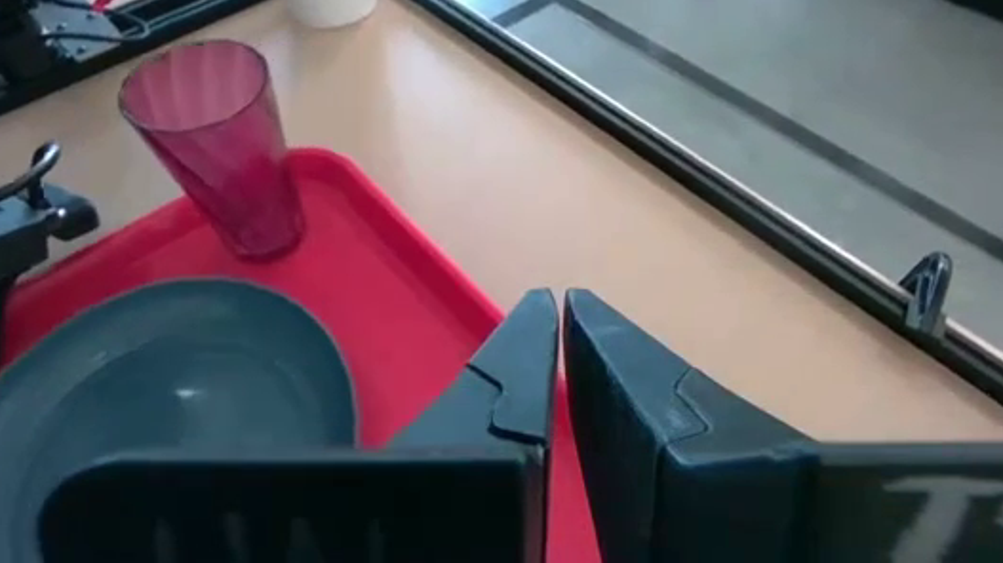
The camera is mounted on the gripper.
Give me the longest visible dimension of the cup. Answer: approx. 152 mm
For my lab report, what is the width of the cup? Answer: approx. 80 mm
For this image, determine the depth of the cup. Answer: approx. 413 mm
